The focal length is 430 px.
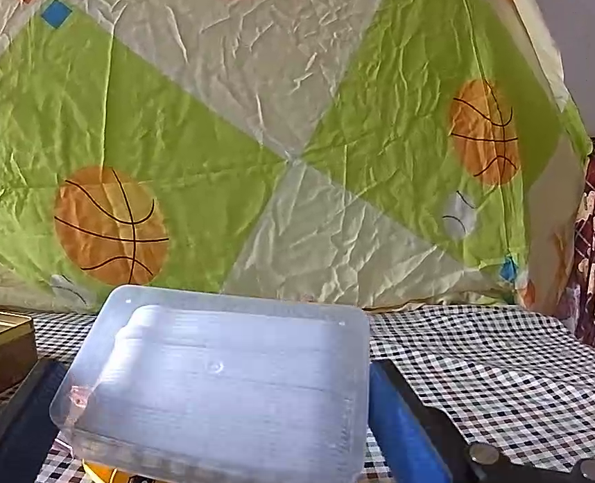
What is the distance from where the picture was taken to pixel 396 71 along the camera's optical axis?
1.851 ft

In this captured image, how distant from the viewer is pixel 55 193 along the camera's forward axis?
0.488 metres

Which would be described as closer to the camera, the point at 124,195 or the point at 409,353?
the point at 409,353

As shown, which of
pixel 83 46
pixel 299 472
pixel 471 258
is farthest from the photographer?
pixel 471 258

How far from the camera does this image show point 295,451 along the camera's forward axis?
0.091 metres

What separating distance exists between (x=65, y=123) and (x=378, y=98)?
0.423 meters

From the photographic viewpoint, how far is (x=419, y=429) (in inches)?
3.34

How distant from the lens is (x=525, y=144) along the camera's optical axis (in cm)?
61.1

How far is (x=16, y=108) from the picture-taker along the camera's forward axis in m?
0.462

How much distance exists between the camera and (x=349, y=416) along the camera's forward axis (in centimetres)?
9.8

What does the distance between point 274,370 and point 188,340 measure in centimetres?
2.6

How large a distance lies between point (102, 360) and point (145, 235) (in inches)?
17.07

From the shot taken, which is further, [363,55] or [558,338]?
[363,55]

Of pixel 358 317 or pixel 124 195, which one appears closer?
pixel 358 317

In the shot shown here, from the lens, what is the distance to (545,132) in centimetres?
64.0

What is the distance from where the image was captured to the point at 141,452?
0.088 meters

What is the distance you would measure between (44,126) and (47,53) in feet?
0.355

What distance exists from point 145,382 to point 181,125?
0.463m

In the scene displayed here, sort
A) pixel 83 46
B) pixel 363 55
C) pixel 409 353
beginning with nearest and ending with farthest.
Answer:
pixel 409 353 → pixel 83 46 → pixel 363 55

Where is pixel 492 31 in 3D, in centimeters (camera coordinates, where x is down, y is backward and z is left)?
(-33.9, -59.2, -33.7)

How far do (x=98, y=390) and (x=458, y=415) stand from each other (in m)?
0.287

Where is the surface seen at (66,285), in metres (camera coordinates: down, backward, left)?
(0.061, -0.514, 0.309)

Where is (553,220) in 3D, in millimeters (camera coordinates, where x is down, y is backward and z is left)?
(-38, -657, -458)
